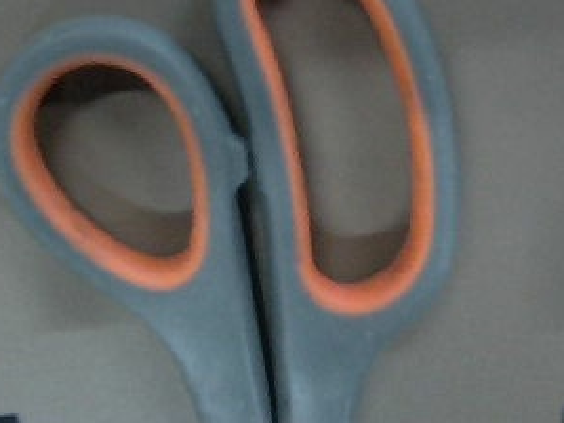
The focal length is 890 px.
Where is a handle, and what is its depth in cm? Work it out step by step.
Pixel: (328, 326)
Opposite edges: (263, 218), (457, 189)
Span in the image = sqrt((457 - 263)^2 + (218 - 189)^2) = 196 px
True span: about 3.5 cm
Distance from the camera = focal length * true span / span in the image = 890 * 3.5 / 196 = 15.9 cm
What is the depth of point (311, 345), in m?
0.155
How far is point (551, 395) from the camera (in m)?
0.167
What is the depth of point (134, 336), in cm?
16.5
